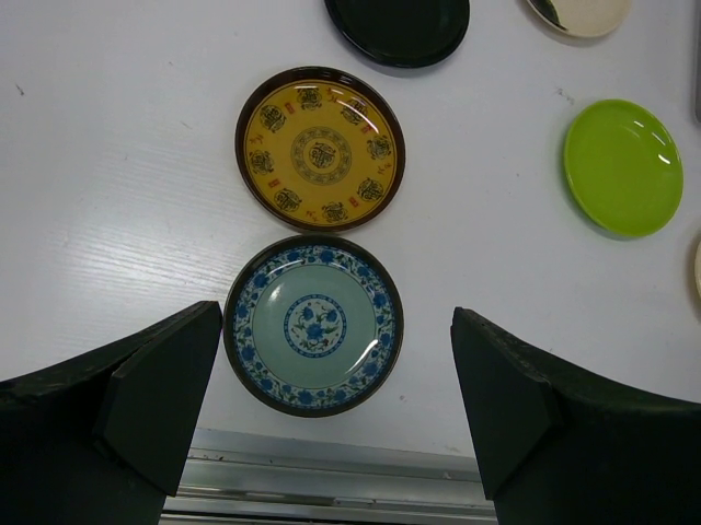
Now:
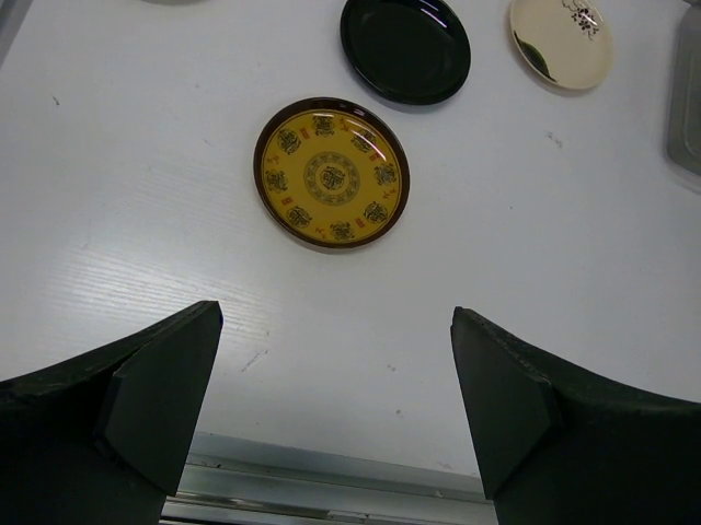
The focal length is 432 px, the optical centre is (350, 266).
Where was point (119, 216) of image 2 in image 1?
[99, 211]
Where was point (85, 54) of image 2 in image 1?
[46, 35]
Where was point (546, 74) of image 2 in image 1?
[555, 23]
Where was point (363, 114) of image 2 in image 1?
[351, 82]
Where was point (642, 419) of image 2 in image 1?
on the gripper
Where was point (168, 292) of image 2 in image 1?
[155, 288]
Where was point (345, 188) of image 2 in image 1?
[336, 165]
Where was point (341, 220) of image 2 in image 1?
[333, 200]
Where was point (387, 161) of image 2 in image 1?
[380, 133]
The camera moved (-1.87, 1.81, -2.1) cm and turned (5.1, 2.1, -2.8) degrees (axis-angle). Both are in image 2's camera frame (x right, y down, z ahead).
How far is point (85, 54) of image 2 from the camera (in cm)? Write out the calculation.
Same point in image 1: (46, 35)
Lens distortion: small
Without the rotation = (46, 35) rotated by (-5.1, -2.1, 2.8) degrees = (47, 63)
Shift in x = 47 - 85 = -38 px
Pixels from centre = 47 - 350 = -303 px
Depth = (focal length × move right - pixels from centre × move ahead) / shift = (432 × (-1.87) - (-303) × (-2.1)) / (-38) = (-807.84 - 636.3) / (-38) = -1444.14 / (-38) = 38.0 cm
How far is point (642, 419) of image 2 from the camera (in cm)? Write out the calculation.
Same point in image 1: it moves with the camera, so can't triangulate
Depth ≈ 5.2 cm
